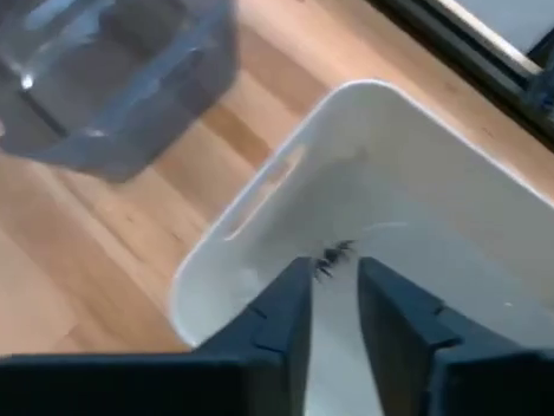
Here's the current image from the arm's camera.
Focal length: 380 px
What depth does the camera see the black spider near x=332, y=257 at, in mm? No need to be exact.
234
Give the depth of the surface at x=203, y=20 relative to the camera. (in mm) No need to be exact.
179
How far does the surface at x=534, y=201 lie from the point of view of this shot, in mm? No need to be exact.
159
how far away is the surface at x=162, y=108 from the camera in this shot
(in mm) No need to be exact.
205
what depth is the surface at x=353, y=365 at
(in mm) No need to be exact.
224
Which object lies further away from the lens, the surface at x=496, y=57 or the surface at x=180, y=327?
surface at x=496, y=57
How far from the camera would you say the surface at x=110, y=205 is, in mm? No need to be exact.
249
